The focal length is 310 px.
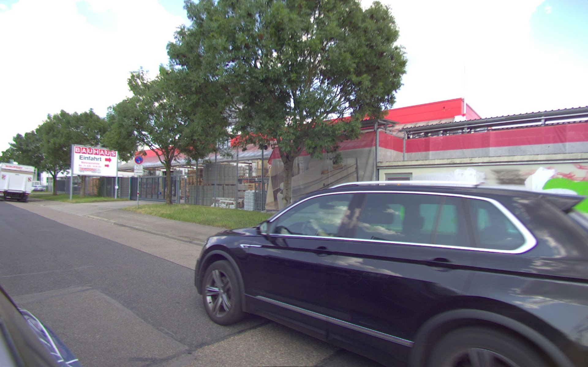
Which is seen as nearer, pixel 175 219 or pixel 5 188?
pixel 175 219

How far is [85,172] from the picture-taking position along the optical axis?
3139cm

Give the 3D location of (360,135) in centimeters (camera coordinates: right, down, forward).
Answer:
(247, -157, 1060)

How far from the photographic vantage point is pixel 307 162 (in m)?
16.2

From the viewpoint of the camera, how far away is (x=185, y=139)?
722 inches

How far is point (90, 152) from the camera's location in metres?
31.8

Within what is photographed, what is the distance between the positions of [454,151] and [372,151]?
405 cm

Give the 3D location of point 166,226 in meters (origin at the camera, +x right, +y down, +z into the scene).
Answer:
(-5.16, 1.78, 12.81)

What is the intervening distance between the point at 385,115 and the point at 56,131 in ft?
113

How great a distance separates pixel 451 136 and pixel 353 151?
15.5 ft

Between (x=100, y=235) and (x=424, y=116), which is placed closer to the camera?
(x=100, y=235)

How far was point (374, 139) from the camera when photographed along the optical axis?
1370 cm

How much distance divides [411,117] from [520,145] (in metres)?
15.3

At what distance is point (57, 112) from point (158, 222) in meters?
28.5

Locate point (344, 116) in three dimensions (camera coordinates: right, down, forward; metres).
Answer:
(2.06, -2.40, 11.50)

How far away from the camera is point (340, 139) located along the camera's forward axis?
10051 millimetres

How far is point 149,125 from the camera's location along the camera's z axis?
696 inches

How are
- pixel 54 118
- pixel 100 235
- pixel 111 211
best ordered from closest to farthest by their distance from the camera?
pixel 100 235 → pixel 111 211 → pixel 54 118

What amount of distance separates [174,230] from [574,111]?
17.4 meters

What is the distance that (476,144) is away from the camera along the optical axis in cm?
1378

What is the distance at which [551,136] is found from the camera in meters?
12.0

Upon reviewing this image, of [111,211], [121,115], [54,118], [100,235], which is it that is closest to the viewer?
[100,235]

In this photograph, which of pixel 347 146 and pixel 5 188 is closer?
pixel 347 146
